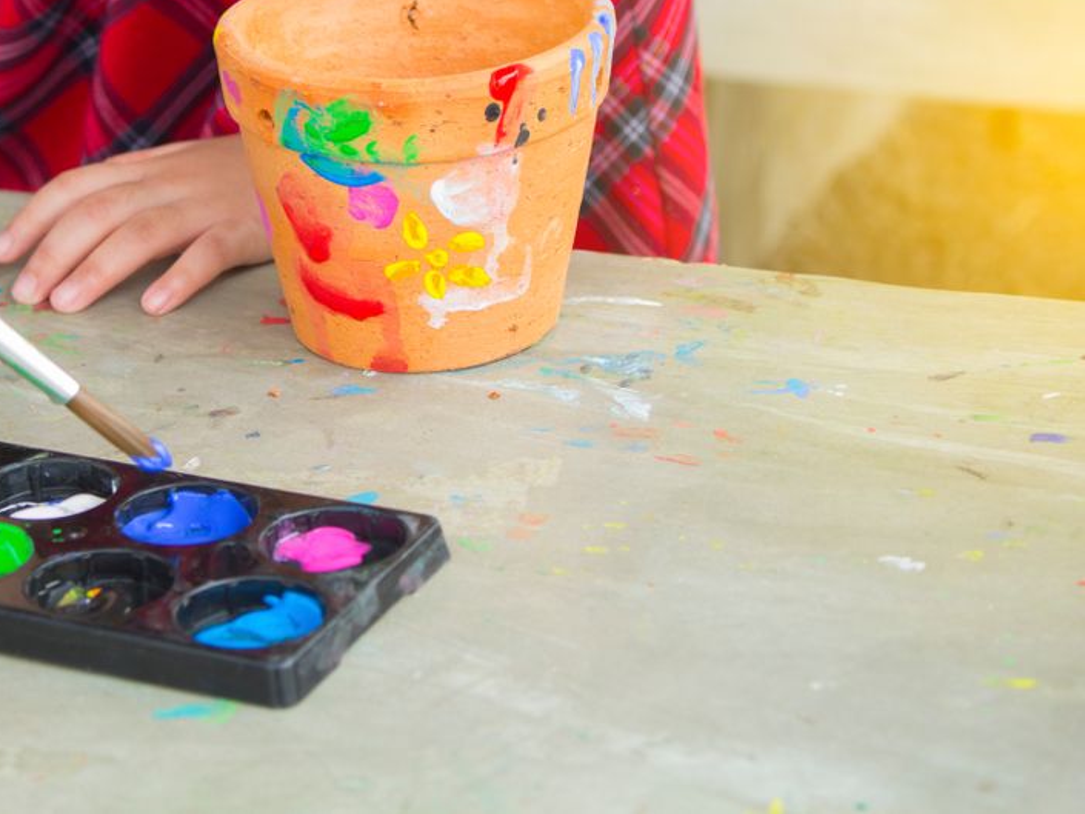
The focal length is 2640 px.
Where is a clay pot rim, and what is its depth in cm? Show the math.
Pixel: (399, 85)
Edge pixels: (220, 48), (611, 14)
Size in the image = sqrt((611 - 220)^2 + (48 - 14)^2) = 392 px
Real size: about 11.0 cm
Distance = focal length * real size / size in the image = 2640 * 11.0 / 392 = 74.1 cm
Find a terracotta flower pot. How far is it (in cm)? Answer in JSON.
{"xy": [420, 151], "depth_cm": 73.2}
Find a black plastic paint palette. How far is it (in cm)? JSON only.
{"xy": [82, 562], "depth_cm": 66.9}
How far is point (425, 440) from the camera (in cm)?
73.5
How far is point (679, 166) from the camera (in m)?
0.990
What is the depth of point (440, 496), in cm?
70.4
